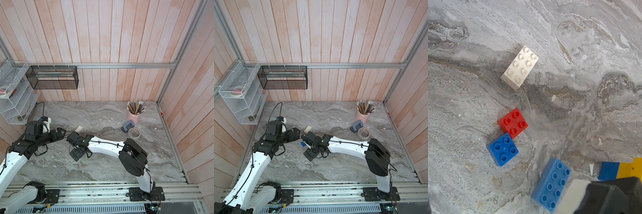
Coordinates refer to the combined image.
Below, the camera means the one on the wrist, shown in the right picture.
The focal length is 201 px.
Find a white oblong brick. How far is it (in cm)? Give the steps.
Position in the image: (519, 68)
Edge pixels: (508, 85), (532, 52)
Apparent span = sqrt((532 - 508)^2 + (85 - 52)^2) = 41 px
True span: about 6.6 cm
Distance = focal length * true span / apparent span = 201 * 6.6 / 41 = 32.4 cm
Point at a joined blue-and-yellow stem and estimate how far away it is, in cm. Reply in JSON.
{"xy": [624, 170], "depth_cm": 30.1}
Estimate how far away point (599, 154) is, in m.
0.361
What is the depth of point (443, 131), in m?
0.266
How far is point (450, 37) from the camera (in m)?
0.301
